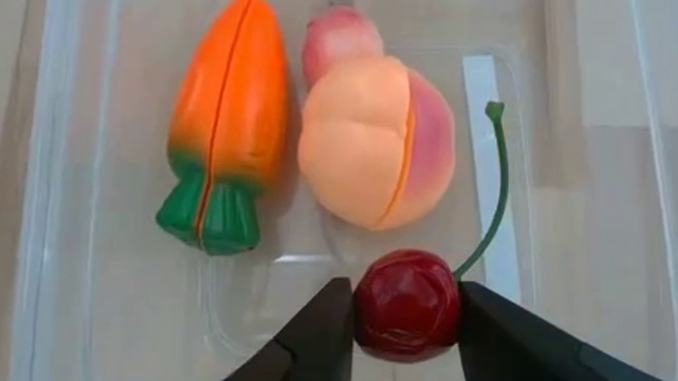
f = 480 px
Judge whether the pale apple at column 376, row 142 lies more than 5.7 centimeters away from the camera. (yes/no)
yes
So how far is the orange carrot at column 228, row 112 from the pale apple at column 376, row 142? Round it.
roughly 5 centimeters
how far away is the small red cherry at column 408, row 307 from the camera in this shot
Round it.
roughly 10 centimeters
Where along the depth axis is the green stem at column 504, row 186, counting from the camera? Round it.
roughly 18 centimeters
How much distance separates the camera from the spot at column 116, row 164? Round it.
roughly 19 centimeters
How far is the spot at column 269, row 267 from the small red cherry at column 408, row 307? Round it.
roughly 9 centimeters
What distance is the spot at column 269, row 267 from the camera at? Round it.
roughly 18 centimeters
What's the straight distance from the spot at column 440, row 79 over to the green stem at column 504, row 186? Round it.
roughly 5 centimeters
